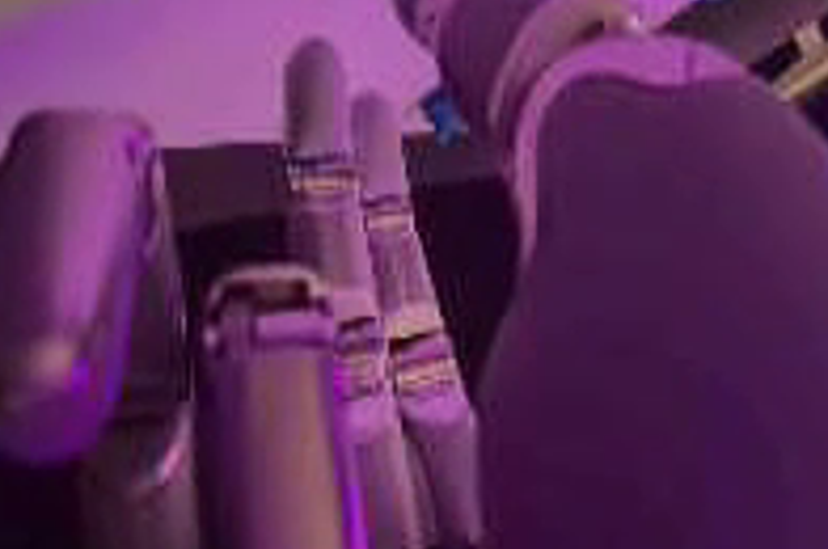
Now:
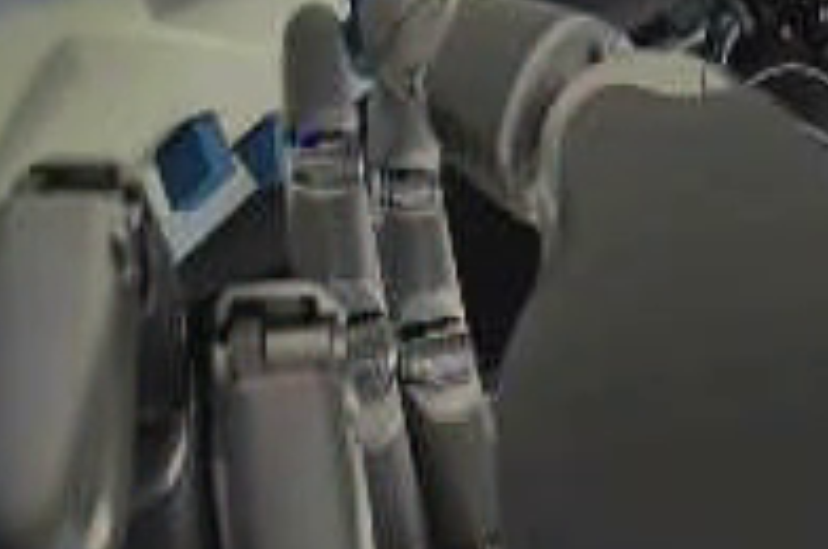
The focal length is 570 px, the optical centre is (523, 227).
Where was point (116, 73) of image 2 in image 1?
out of view
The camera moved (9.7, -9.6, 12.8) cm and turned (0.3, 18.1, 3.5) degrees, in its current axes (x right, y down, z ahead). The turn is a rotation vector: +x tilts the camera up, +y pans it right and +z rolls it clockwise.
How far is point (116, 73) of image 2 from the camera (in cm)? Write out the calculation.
Match in image 1: out of view, so can't triangulate
Estimated depth: about 11.8 cm
